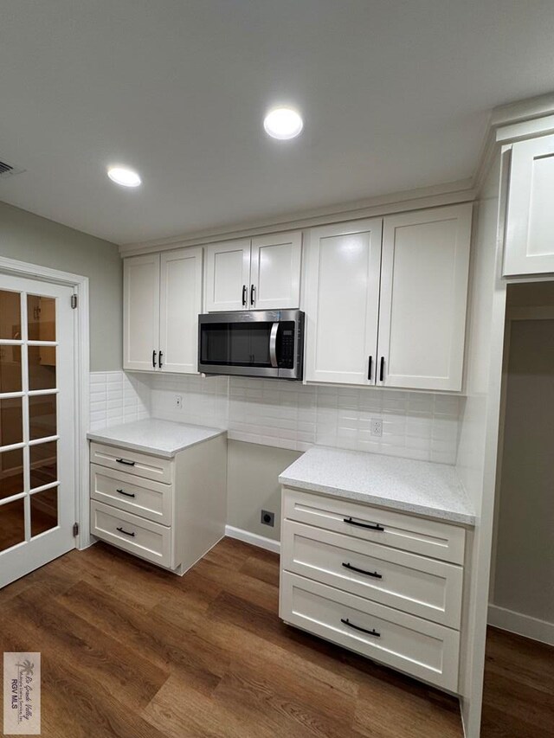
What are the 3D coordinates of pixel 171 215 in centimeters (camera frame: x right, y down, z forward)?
(-69, -101, 203)

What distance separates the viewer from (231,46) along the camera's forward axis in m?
0.89

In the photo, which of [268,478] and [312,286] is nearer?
[312,286]

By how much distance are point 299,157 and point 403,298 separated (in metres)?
0.87

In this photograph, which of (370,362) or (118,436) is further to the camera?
(118,436)

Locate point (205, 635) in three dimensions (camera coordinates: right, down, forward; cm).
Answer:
(-40, 148, 171)

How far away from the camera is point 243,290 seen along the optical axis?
2.10m

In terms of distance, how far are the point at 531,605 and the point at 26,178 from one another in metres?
3.62

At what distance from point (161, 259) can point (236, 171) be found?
1.20 m

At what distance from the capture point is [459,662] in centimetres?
133

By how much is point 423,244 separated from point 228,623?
2399mm

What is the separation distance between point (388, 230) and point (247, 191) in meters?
0.81

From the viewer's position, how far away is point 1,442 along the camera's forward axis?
77.4 inches

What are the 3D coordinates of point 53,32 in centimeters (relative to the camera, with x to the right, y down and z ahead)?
(-63, -94, 86)

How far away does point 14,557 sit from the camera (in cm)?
204

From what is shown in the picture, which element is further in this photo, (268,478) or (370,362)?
(268,478)

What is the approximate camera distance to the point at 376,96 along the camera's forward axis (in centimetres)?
105

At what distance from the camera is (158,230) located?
89.8 inches

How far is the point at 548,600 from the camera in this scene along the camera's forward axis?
1711 mm

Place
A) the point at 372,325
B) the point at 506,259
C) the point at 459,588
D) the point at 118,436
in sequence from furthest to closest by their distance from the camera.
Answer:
the point at 118,436
the point at 372,325
the point at 459,588
the point at 506,259

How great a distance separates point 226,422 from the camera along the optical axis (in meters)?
2.58

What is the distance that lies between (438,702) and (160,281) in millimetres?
2977

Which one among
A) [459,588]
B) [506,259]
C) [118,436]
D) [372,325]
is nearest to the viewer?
[506,259]
